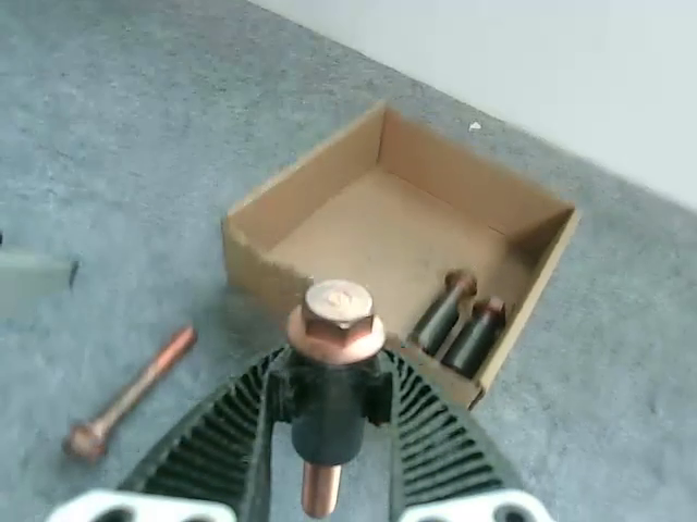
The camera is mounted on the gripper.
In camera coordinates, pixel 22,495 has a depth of 0.201 metres.
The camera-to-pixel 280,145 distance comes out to 0.385 metres.
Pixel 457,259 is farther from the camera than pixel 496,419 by 0.071 metres.
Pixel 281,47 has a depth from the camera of 0.494 metres.
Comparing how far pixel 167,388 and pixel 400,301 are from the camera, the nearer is pixel 167,388.
